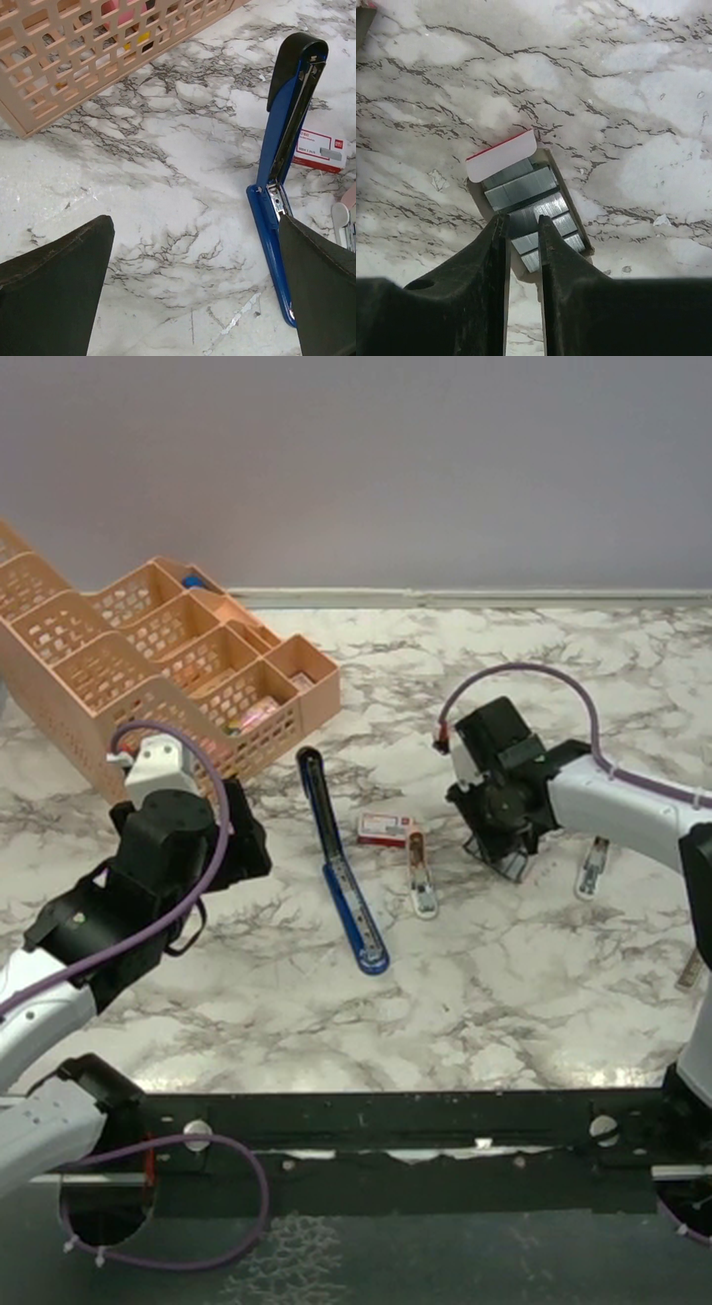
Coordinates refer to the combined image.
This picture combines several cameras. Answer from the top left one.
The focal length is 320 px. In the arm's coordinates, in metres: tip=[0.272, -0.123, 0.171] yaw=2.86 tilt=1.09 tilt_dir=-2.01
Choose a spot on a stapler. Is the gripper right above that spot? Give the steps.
Stapler: pixel (284, 141)
Going straight down, the gripper lands at: (150, 233)
Offset right in the picture ~ 0.097 m
Offset up in the picture ~ 0.074 m
Picture right, in the arm's axes = (cos(yaw), sin(yaw)) = (cos(2.86), sin(2.86)) = (-0.961, 0.278)
Picture up, in the arm's axes = (-sin(yaw), cos(yaw)) = (-0.278, -0.961)
Move = offset right * picture right + offset up * picture up = 0.097 * (-0.961, 0.278) + 0.074 * (-0.278, -0.961) = (-0.114, -0.044) m
Target = tip + move = (0.272, -0.123) + (-0.114, -0.044) = (0.158, -0.167) m
Length of the move = sqrt((-0.114)**2 + (-0.044)**2) = 0.122 m
Lined up (within 0.02 m)? 0.122 >= 0.02, so no
